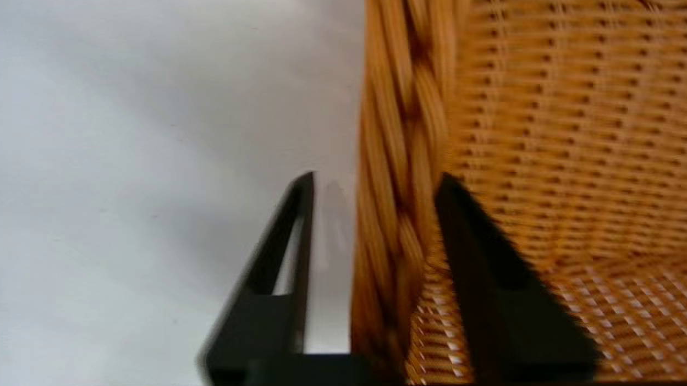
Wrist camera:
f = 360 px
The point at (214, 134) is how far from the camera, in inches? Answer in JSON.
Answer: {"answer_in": 5.5}
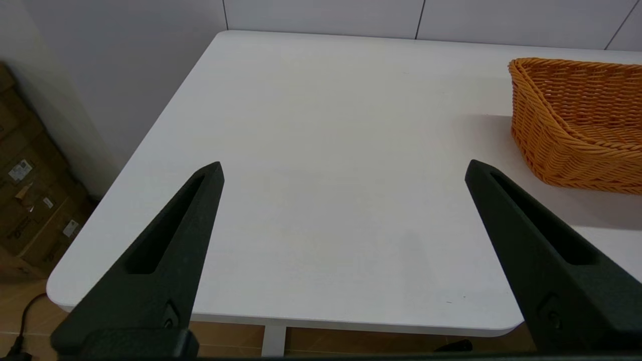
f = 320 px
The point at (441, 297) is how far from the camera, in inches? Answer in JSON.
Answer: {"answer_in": 11.2}
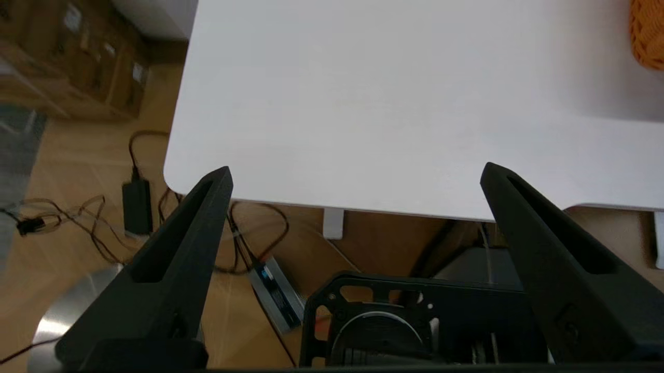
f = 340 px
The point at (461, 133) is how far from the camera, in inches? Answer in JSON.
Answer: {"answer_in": 14.0}
